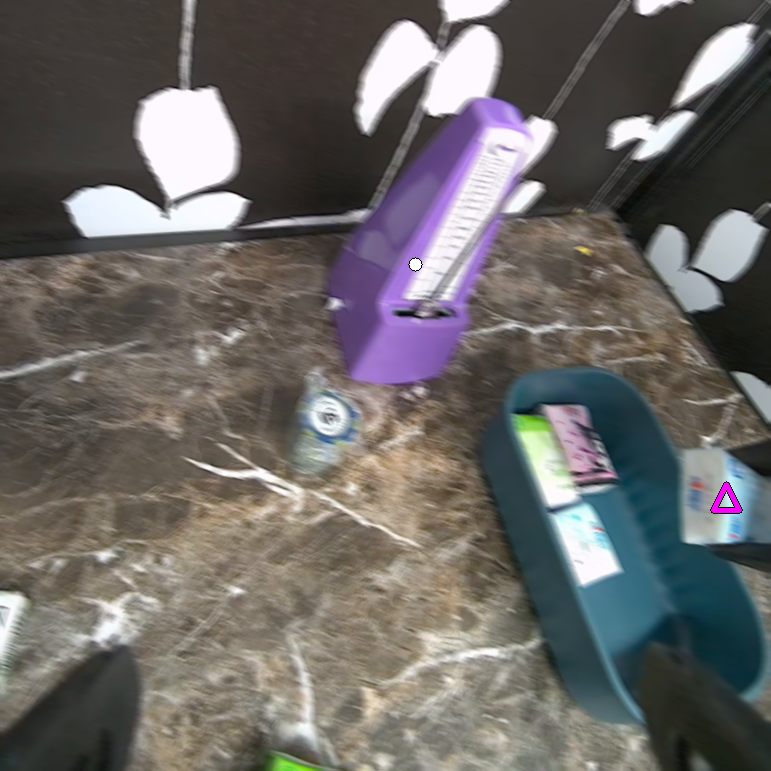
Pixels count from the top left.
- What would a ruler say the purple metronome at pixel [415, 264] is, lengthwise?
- About 20.2 cm.
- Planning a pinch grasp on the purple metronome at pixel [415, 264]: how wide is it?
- About 9.6 cm.
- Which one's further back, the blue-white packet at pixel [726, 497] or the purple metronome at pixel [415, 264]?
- The purple metronome.
